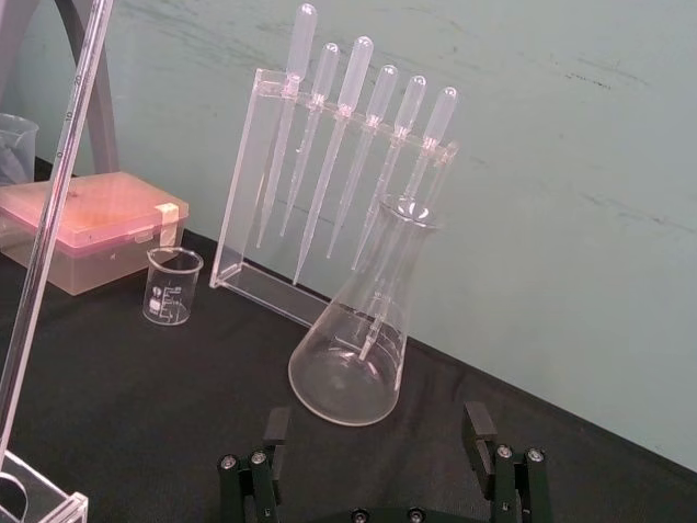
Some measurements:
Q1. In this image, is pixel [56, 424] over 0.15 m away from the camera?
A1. Yes

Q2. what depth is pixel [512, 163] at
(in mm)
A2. Estimated at 580 mm.

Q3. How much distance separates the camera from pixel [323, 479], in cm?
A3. Approximately 25.8 cm.

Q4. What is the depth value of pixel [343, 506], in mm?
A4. 247 mm, roughly.

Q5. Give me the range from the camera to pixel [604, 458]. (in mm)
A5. Its depth is about 353 mm.

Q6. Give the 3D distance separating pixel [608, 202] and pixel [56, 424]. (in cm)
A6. I get 61.6 cm.

